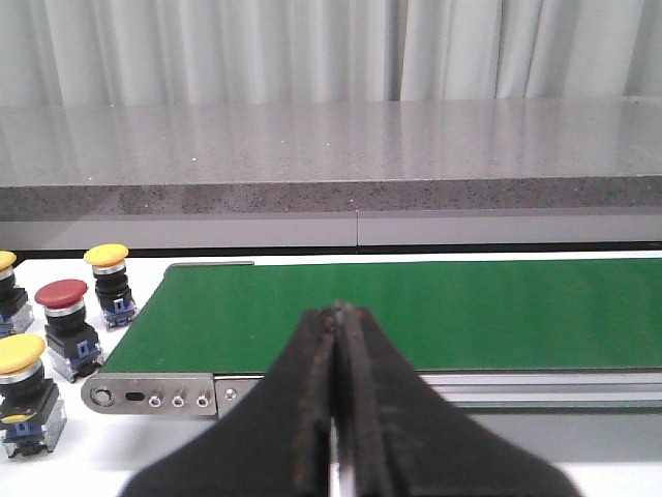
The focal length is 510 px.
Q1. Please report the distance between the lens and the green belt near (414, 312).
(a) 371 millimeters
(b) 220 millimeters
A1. a

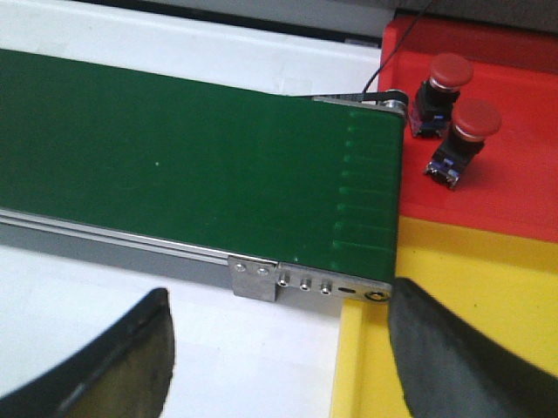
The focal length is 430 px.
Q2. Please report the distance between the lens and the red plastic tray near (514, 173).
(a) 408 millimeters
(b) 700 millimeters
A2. a

